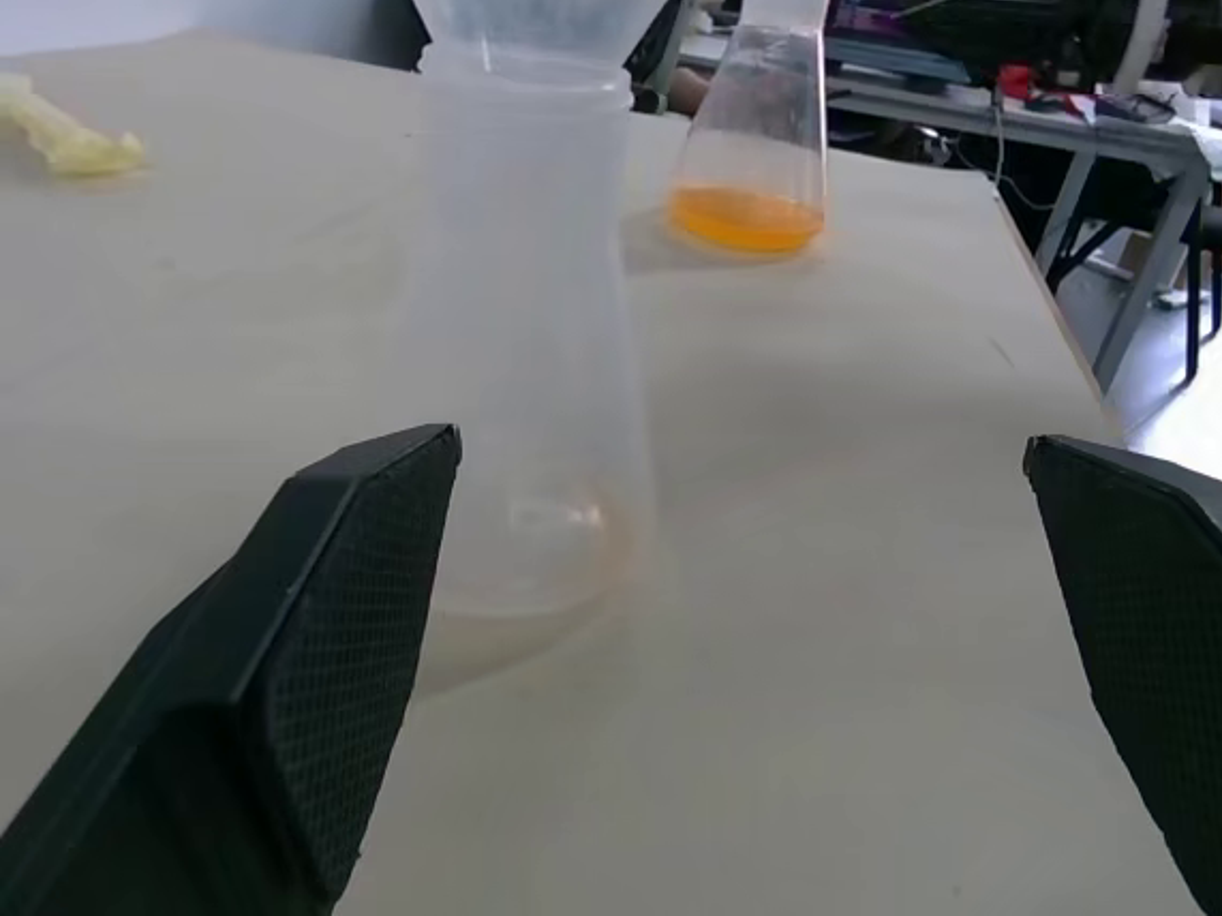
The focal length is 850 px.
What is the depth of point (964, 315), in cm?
43.0
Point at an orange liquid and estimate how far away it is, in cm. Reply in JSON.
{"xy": [735, 219], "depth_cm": 45.9}
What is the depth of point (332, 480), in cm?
7.5
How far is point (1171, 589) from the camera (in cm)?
7.3
